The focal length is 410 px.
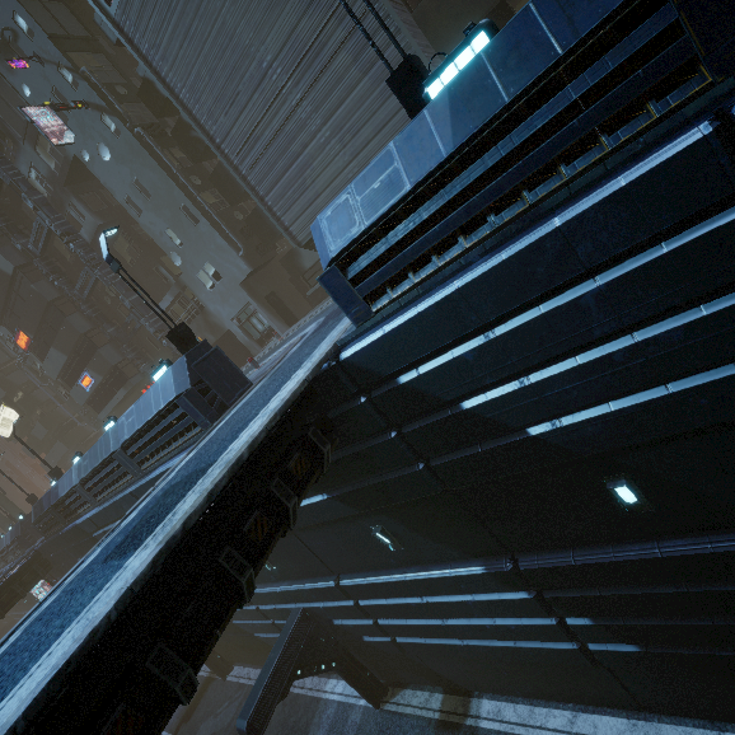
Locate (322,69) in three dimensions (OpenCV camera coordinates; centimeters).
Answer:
(-171, -1122, 1489)

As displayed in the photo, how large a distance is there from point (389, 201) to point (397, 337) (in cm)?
215

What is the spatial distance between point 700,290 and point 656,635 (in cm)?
749

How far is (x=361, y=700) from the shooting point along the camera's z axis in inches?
640

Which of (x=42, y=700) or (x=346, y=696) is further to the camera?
(x=346, y=696)

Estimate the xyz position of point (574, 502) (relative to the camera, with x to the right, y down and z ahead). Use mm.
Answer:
(3782, 2476, 7683)

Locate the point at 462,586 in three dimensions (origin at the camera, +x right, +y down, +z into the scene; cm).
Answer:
(230, 534, 1020)

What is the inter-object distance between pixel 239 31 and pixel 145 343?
23.1 meters

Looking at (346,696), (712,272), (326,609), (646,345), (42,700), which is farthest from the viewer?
(346,696)

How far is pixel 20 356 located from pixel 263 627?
35.0 metres

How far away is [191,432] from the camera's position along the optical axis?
11937mm

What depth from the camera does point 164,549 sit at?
14.8ft

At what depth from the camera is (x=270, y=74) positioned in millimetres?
15595

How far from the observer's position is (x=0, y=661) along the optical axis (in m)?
5.50

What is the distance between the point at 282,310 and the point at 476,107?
22.1 meters

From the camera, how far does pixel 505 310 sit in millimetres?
5880

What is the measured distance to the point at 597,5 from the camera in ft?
14.1

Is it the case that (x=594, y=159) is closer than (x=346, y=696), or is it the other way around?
(x=594, y=159)

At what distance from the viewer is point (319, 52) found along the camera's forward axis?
47.9 ft

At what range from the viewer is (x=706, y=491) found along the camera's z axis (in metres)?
6.57

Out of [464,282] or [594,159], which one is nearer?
[594,159]

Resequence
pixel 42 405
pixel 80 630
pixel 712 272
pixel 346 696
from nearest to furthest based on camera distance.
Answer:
pixel 80 630, pixel 712 272, pixel 346 696, pixel 42 405

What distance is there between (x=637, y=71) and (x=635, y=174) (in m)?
1.06
